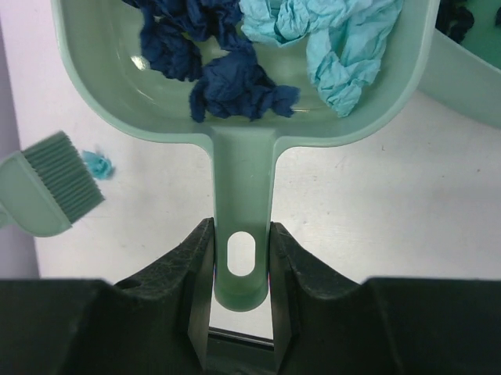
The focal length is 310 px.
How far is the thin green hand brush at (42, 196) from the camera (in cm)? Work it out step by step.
Real size ~ 11.5 cm
Edges: (18, 151), (61, 231)
Size in the image = sqrt((61 - 18)**2 + (231 - 151)**2) = 91 px
Distance from the camera = focal length * real size / size in the image = 310 * 11.5 / 91 = 39.2 cm
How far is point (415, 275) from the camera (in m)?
0.416
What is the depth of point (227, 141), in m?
0.131
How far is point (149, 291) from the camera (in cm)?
6.5
